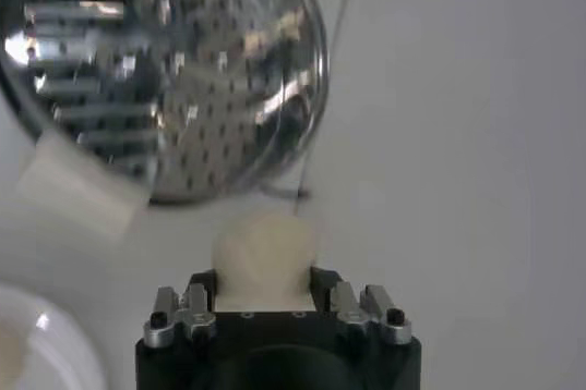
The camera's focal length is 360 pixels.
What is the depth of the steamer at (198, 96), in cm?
31.6
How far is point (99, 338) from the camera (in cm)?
42.6
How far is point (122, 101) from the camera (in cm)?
32.8
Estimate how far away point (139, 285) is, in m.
0.456
